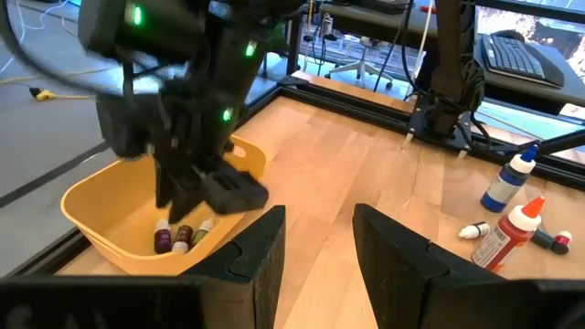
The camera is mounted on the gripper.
Is the small vial at <473, 231> located on the left relative to the gripper in this image? Yes or no?
no

Is the red-capped bottle located on the left relative to the gripper in this image? Yes or no?
no

Is the yellow bin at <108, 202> located on the left relative to the gripper in this image? Yes or no?
yes

What is the remaining forward travel for the fingers to reach the small vial at <473, 231>?
10.3 in

